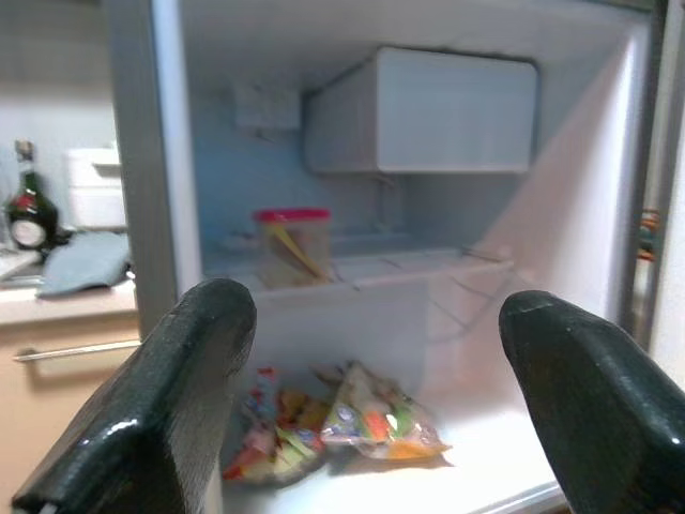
Say the depth of the surface at <345, 55>. (Unit: cm) Roughly is fine. Tell me briefly.
It's roughly 42 cm from the lens.
Quick one: depth of the jar @ <290, 245> in cm? Roughly is fine. Tell me briefly.
I'd say 40 cm.
If I'm looking through this camera, how far away is the bags @ <358, 421> in cm? Roughly is fine. Tell me briefly.
About 42 cm.
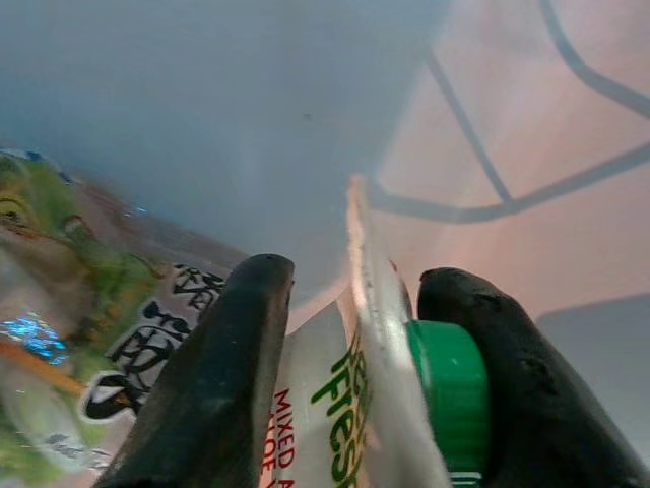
Say the depth of the surface at <489, 354>. (Unit: cm) Roughly is fine. Tell me briefly.
It's roughly 7 cm from the lens.
Quick one: depth of the surface at <440, 319> in cm? Roughly is fine. Tell me briefly.
I'd say 9 cm.
If I'm looking through this camera, how far away is the surface at <507, 135> in cm? Roughly is fine. Tell me briefly.
About 15 cm.
